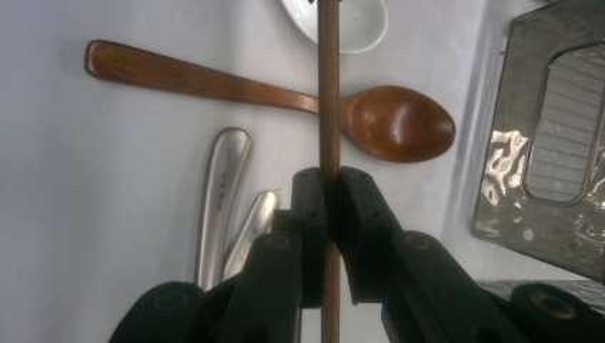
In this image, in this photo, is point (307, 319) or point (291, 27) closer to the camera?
point (291, 27)

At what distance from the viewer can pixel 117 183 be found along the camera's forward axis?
13.6 cm

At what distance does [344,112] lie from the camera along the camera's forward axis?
158 mm

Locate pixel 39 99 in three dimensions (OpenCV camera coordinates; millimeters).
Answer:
(-105, -29, 123)

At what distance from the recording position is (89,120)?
0.425ft

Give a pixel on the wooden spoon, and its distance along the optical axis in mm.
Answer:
(385,122), 160 mm

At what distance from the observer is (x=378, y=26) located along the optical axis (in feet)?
0.486

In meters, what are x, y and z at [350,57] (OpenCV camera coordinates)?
(0.026, -0.062, 0.168)

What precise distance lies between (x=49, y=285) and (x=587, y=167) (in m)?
0.255

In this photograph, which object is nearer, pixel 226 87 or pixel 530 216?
pixel 226 87

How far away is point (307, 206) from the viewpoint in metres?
0.079

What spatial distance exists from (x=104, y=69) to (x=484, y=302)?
5.68 inches

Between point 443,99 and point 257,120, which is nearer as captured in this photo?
point 257,120

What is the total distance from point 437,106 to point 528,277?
173 mm

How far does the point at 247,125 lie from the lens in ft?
0.501

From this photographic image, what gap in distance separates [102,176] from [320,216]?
0.109 m

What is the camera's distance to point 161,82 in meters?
0.131

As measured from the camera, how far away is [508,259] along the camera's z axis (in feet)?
0.757
